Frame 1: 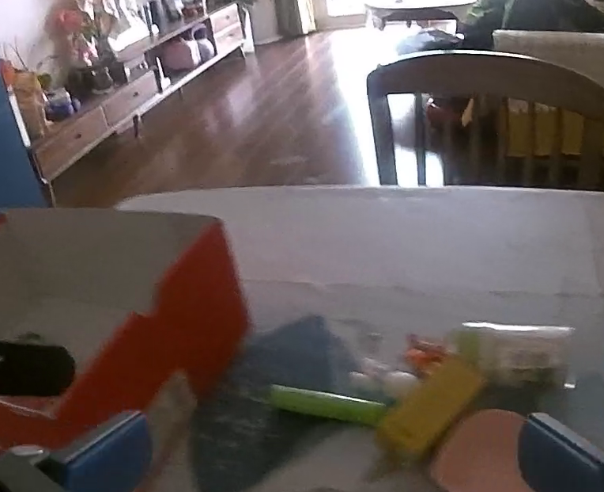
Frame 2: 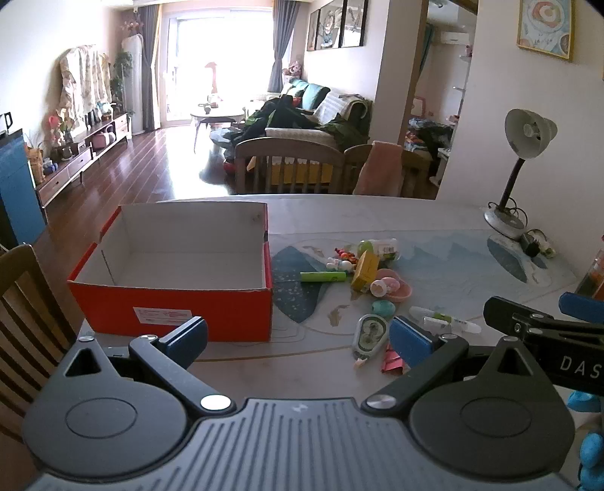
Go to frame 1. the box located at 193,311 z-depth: 42 cm
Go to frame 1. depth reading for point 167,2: 380 cm
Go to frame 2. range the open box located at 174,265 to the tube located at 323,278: 27 cm
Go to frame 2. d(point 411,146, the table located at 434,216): 304 cm
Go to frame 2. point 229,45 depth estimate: 366 cm
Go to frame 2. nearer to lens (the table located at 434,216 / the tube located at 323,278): the tube
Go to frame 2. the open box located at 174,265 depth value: 49 cm
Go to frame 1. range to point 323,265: 56 cm
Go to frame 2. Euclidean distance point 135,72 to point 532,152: 490 cm
